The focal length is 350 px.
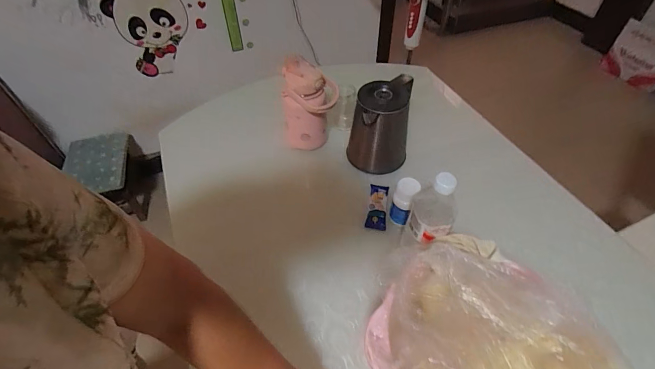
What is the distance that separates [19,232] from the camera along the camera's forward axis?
197 millimetres

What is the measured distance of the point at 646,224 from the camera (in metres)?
1.14

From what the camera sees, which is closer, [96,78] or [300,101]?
[300,101]

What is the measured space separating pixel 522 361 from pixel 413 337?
12.1 centimetres

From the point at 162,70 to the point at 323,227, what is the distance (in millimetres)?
1097

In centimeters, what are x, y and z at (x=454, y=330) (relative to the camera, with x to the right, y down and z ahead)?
(15.1, 17.4, 41.3)

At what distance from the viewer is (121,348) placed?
0.838 feet

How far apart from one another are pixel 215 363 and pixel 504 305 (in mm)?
352

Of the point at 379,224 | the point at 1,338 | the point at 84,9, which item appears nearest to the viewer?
the point at 1,338

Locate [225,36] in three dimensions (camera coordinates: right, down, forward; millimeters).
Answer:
(-455, -663, 1557)

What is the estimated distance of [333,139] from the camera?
939 millimetres

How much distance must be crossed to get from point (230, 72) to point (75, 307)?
5.028ft

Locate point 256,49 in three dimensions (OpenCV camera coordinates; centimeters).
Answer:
(-33.0, -62.5, 160.9)

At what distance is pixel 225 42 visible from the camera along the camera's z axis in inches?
61.12

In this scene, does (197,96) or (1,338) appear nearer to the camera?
(1,338)

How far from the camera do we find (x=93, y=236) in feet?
0.83

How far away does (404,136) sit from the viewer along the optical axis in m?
0.77

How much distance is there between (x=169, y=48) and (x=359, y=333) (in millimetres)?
1411

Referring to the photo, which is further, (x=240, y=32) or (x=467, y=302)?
(x=240, y=32)

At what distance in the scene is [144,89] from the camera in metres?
1.54

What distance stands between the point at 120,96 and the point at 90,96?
0.11 meters

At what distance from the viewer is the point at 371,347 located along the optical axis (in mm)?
463

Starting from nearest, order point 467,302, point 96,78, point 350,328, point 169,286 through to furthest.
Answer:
point 169,286 → point 467,302 → point 350,328 → point 96,78
